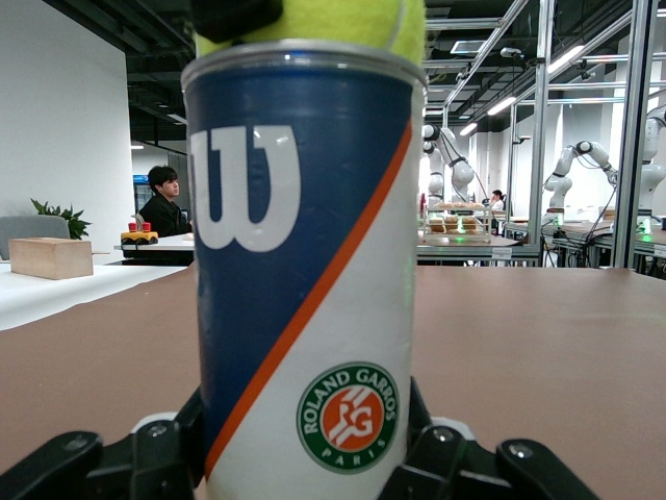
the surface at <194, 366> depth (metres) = 0.443
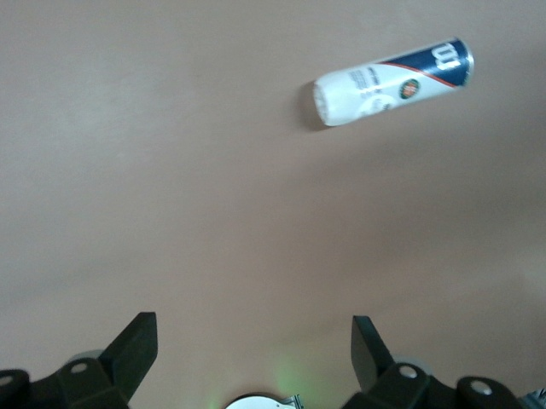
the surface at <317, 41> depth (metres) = 0.494
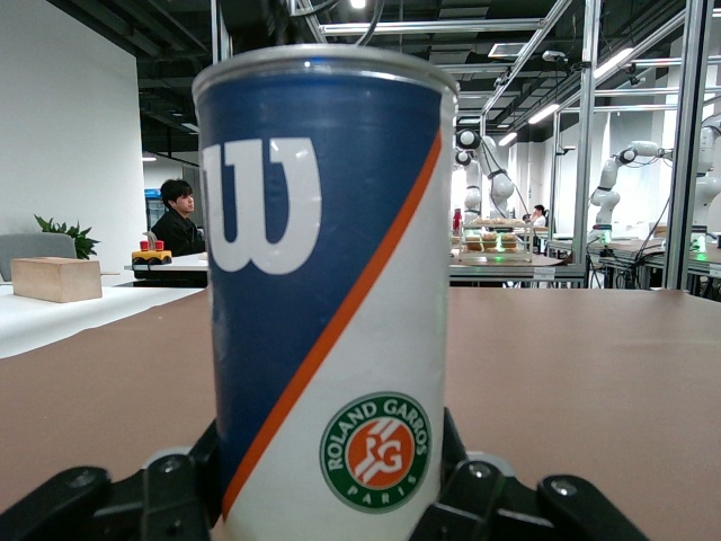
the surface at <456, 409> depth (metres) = 0.412
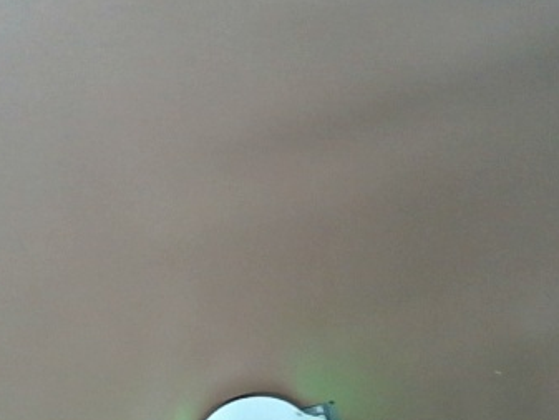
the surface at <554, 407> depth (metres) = 0.881
